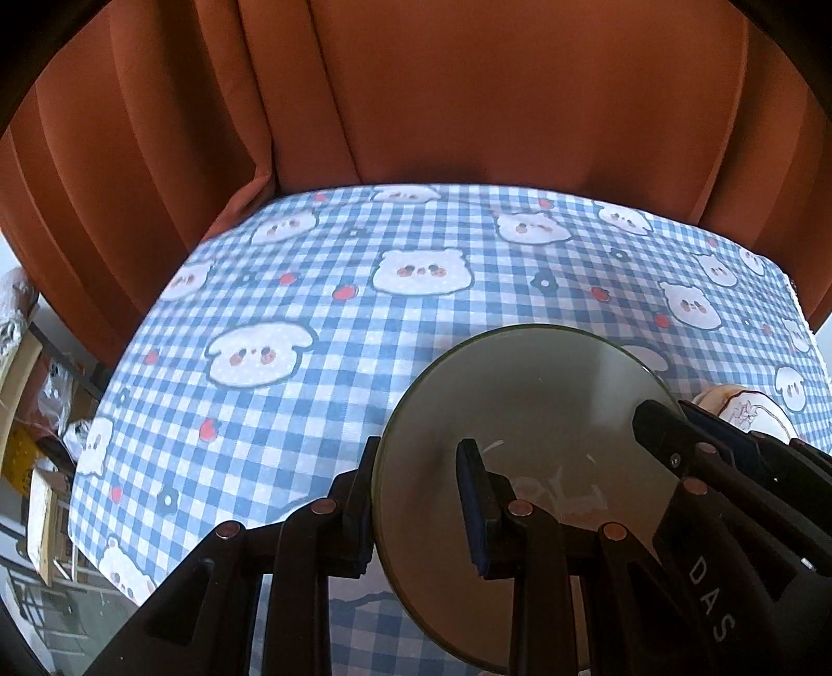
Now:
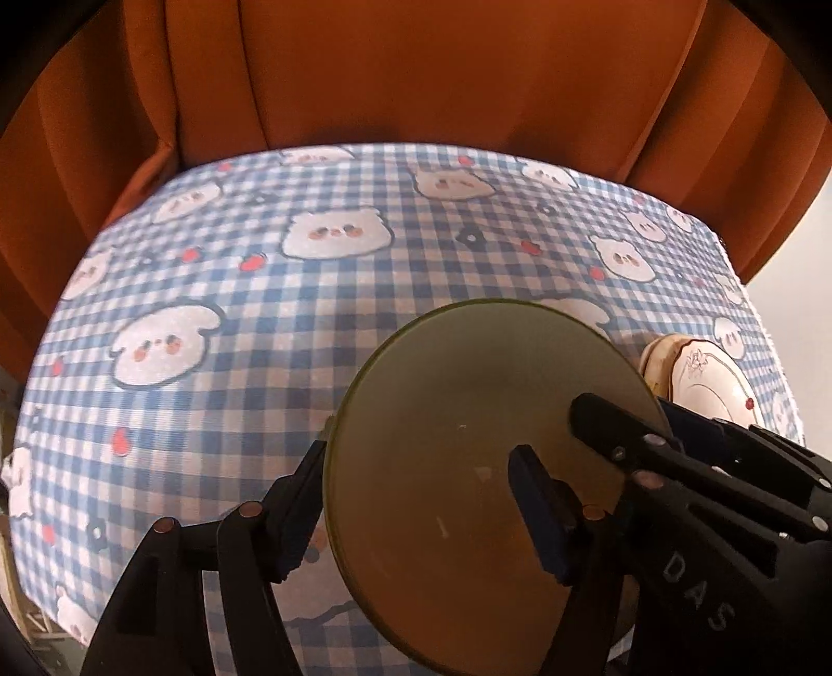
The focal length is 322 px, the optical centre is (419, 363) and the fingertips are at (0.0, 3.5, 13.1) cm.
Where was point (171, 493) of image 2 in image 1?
[248, 478]
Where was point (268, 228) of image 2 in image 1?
[360, 261]
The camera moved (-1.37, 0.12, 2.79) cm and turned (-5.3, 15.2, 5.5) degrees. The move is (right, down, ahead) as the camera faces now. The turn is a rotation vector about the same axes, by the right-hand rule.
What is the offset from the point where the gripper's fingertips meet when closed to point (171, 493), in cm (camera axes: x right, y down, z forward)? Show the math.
Match in image 1: (248, 478)
Lens distortion: too large to triangulate
Depth by eye ≈ 14.5 cm
Right of the camera ≈ -15.7 cm
Down from the camera ≈ 8.2 cm
Offset = (right, down, depth) − fingertips = (-15.7, 8.2, 14.5) − (0.0, 3.5, 13.1) = (-15.7, 4.7, 1.4) cm
Between the fingers? no
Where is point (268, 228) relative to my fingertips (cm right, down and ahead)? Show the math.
Match in image 1: (360, 261)
Lens distortion: too large to triangulate
Depth by eye ≈ 26.7 cm
Right of the camera ≈ -14.6 cm
Down from the camera ≈ -13.1 cm
Offset = (right, down, depth) − fingertips = (-14.6, -13.1, 26.7) − (0.0, 3.5, 13.1) = (-14.6, -16.6, 13.6) cm
Between the fingers? no
